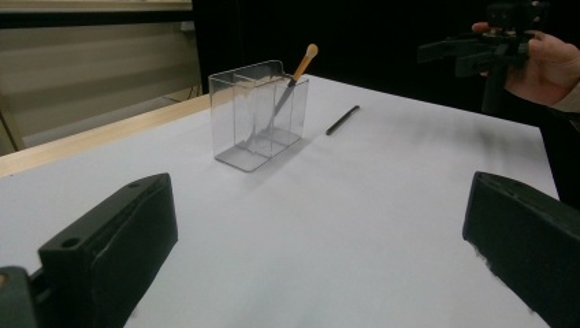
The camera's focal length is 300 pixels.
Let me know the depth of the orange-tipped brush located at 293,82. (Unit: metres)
0.36
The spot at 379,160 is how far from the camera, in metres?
0.39
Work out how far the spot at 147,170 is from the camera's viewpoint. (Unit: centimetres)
33
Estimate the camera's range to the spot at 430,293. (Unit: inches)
9
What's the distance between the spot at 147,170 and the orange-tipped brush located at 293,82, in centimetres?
20
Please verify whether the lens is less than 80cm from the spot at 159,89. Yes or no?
no
